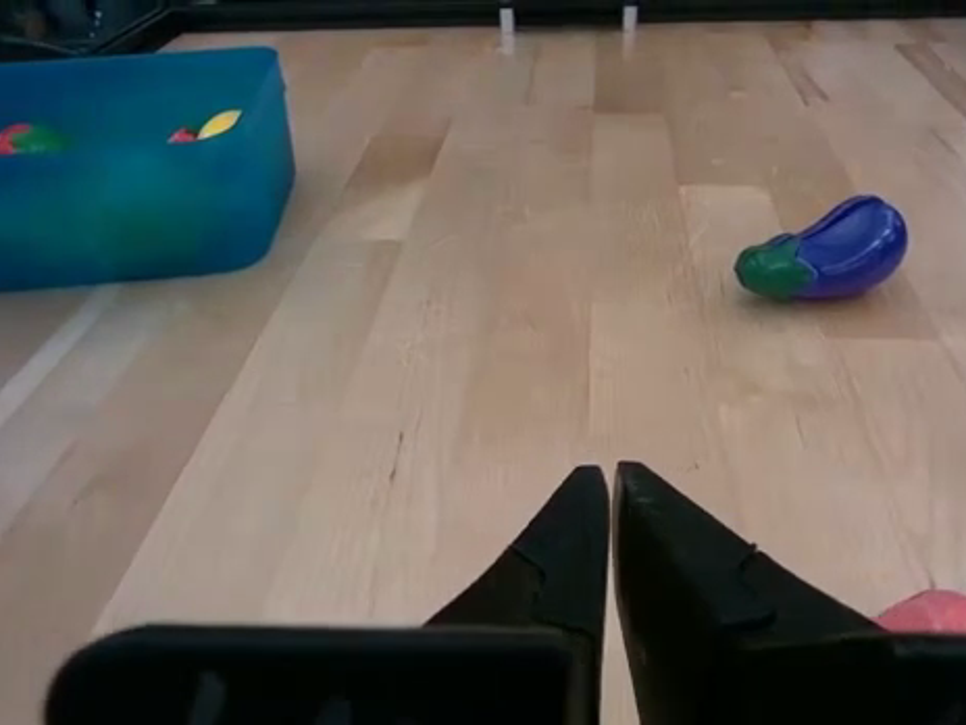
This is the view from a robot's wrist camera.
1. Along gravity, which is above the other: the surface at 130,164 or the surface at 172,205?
The surface at 130,164 is higher.
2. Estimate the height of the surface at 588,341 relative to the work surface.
Its height is 0 millimetres.
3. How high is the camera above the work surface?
It's 176 millimetres up.
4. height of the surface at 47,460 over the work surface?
Its height is 0 millimetres.
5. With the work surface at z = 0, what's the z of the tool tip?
I'd estimate 86 millimetres.
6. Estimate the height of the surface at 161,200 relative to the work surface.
Its height is 43 millimetres.
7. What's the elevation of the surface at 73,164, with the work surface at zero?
It's 64 millimetres up.
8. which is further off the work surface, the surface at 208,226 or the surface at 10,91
The surface at 10,91 is higher.
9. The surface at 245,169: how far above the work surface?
Its height is 48 millimetres.
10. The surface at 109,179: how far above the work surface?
Its height is 56 millimetres.
